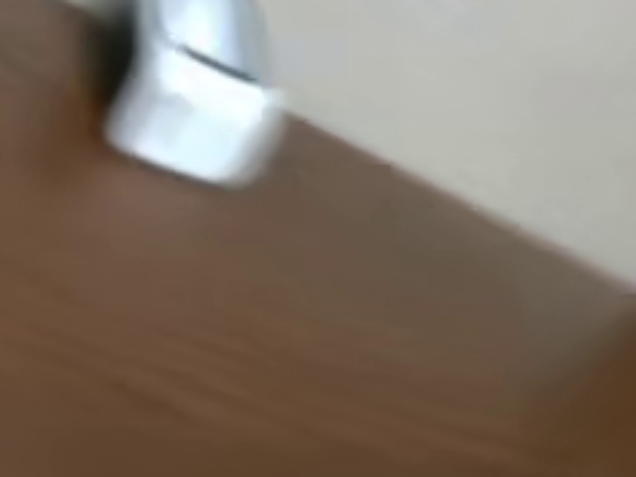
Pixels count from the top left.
Q: I'd like to know the distance between pixel (513, 168) and pixel (195, 130). (in inches)
A: about 17.5 inches
Q: Distance, pixel (20, 384) to pixel (117, 214) in inches?
A: about 5.5 inches
Q: How far is pixel (92, 475) away from pixel (629, 313) in inches?
A: about 30.0 inches
Q: Of pixel (572, 384) and pixel (117, 214), which one is farther from the camera?
A: pixel (572, 384)
Q: Is pixel (92, 475) nearer to the camera than pixel (629, 313), or the other way round?
A: pixel (92, 475)
Q: Need depth of pixel (195, 130) from the camera. (in inches)
A: about 19.7 inches
Q: Can you tell me whether pixel (20, 384) or pixel (513, 168) is closer to the camera?
A: pixel (20, 384)
